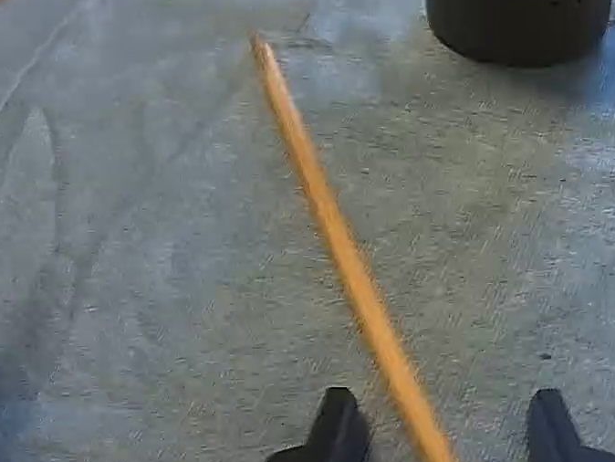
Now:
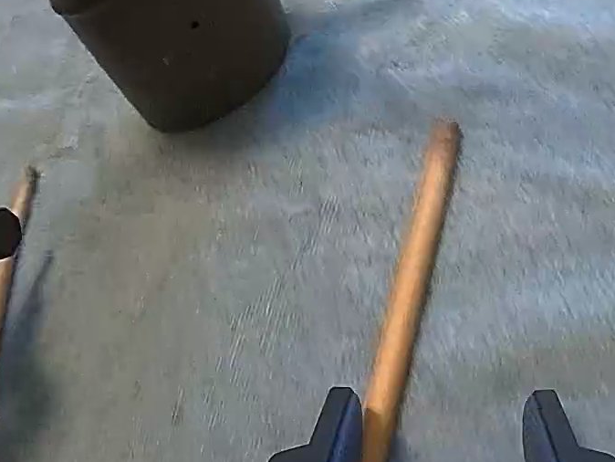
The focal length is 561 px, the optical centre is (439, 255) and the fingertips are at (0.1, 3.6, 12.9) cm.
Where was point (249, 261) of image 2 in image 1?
[603, 209]
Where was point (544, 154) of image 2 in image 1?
out of view
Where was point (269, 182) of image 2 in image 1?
out of view
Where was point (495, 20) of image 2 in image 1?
out of view
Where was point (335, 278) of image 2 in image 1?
out of view
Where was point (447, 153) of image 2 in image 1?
out of view
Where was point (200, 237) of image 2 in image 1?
[536, 173]
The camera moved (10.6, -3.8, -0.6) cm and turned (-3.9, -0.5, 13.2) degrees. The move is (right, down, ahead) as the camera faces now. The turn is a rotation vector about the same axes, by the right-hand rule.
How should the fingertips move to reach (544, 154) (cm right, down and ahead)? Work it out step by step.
In image 1: out of view, so can't triangulate
Estimated depth: about 16.2 cm
Right of the camera = (x - centre x) * depth / focal length = (544 - 439) * 16.2 / 561 = 3.0 cm
Down from the camera = (y - centre y) * depth / focal length = (154 - 255) * 16.2 / 561 = -2.9 cm
From the fingertips = (right, down, depth) - fingertips = (3.0, -2.9, 16.2) - (0.1, 3.6, 12.9) = (2.9, -6.5, 3.3) cm
Between the fingers? no
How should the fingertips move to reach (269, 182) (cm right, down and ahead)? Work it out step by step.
In image 1: out of view, so can't triangulate
Estimated depth: about 17.7 cm
Right of the camera: about -5.6 cm
Down from the camera: about -2.4 cm
From the fingertips = (right, down, depth) - fingertips = (-5.6, -2.4, 17.7) - (0.1, 3.6, 12.9) = (-5.7, -6.0, 4.8) cm
Between the fingers? no
